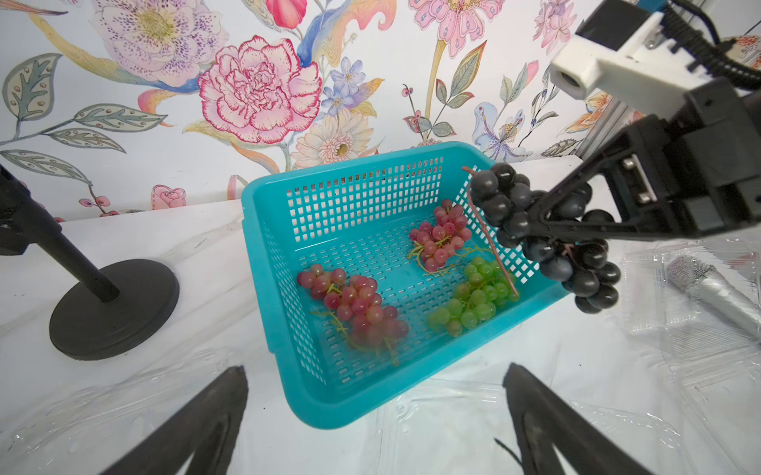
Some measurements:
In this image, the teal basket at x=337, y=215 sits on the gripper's left.
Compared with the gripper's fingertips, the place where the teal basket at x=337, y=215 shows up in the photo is higher.
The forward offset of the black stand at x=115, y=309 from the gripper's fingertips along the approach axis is 15.6 cm.
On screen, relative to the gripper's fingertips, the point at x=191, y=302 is higher.
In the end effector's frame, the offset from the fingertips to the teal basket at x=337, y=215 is 5.7 cm left, 6.3 cm down and 28.6 cm forward.
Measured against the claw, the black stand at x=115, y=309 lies left.
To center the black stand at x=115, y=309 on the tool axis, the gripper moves 27.9 cm left and 10.9 cm down.
